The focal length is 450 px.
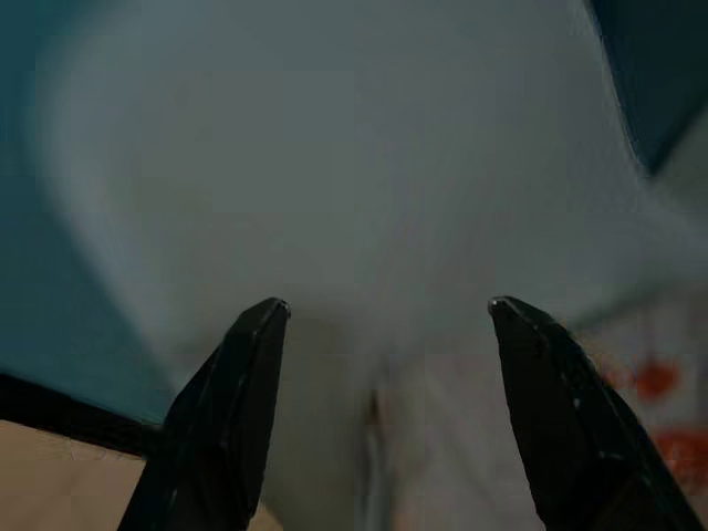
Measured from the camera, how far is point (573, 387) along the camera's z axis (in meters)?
0.08

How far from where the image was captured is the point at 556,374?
0.08 m

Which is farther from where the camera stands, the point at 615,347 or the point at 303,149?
the point at 615,347

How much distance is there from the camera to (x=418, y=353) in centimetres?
28.2

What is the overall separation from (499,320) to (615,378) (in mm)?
274

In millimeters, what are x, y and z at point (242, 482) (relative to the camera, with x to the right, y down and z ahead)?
(-19, 37, 75)

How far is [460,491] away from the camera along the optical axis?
0.828 ft

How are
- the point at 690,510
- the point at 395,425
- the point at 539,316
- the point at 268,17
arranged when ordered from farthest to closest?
the point at 395,425
the point at 268,17
the point at 539,316
the point at 690,510

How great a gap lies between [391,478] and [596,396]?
21.4 centimetres

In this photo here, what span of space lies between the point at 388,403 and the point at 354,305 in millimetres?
72

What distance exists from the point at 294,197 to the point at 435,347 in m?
0.14

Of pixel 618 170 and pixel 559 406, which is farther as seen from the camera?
pixel 618 170

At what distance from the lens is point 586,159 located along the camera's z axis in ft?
1.07

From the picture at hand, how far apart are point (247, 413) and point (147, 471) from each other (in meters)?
0.02

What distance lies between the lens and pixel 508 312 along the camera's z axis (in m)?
0.10

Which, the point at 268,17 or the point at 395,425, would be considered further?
the point at 395,425

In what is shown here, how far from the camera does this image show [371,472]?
0.27 meters

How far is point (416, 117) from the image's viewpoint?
24.2 centimetres

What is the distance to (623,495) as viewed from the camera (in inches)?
2.59

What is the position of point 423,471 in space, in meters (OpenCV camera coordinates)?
(0.038, 0.120, 0.260)

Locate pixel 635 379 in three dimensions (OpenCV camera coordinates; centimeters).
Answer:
(19.7, 8.2, 31.8)

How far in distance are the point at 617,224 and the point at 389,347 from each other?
232 mm

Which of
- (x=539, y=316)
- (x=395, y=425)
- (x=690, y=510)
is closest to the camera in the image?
(x=690, y=510)
